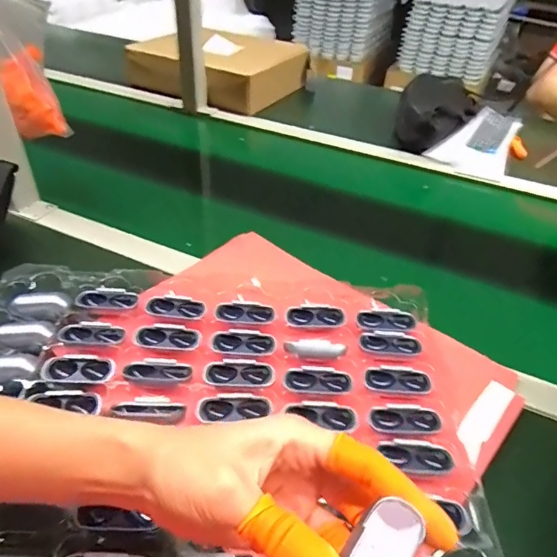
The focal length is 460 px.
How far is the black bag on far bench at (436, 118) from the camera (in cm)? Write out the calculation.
Opposite edges: (394, 135), (463, 84)
True size: about 17.2 cm
Size in the image = sqrt((463 - 394)^2 + (135 - 84)^2) = 86 px
Distance from the camera = focal length * true size / size in the image = 460 * 17.2 / 86 = 92.0 cm
